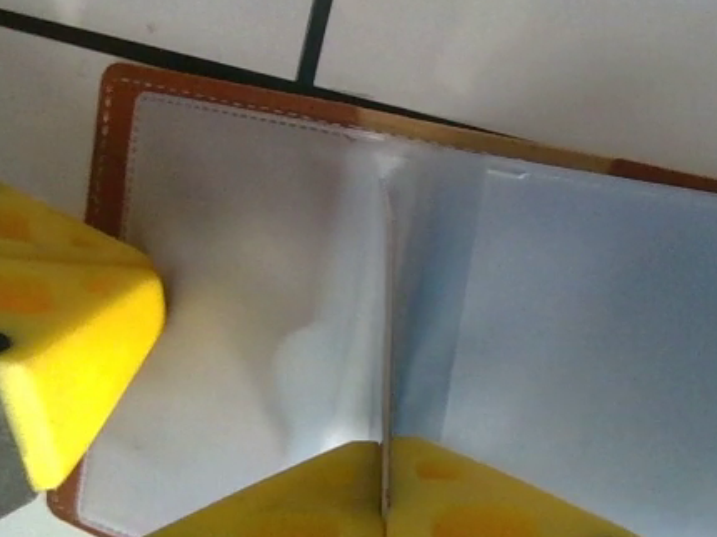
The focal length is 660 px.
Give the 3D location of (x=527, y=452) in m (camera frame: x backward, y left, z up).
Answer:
(-0.111, -0.028, -0.031)

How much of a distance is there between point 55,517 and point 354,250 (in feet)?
0.34

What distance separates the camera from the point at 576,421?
108mm

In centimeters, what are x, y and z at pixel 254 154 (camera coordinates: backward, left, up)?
(-12.1, 1.9, 2.1)

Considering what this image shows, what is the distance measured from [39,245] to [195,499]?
60mm

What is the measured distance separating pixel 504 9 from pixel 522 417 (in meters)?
0.07

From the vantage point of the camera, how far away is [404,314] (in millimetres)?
115

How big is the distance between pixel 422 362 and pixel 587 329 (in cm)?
2.8

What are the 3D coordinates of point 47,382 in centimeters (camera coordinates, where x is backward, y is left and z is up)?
(-10.1, 4.7, -1.7)

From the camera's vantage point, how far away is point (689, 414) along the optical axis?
102 millimetres

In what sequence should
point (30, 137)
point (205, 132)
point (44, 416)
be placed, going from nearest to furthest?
point (44, 416) < point (205, 132) < point (30, 137)

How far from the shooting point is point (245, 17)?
12.5cm

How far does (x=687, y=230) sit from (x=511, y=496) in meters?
0.05

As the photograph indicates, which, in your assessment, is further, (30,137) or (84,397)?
(30,137)

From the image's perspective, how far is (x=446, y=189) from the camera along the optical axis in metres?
0.11

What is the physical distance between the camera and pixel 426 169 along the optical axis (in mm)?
110

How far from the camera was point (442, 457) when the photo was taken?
84 mm

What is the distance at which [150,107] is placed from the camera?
130 mm

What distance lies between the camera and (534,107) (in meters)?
0.11

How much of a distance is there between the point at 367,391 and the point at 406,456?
0.04 meters

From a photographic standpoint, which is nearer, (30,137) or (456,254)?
(456,254)

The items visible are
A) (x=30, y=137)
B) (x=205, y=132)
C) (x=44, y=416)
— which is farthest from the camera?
(x=30, y=137)
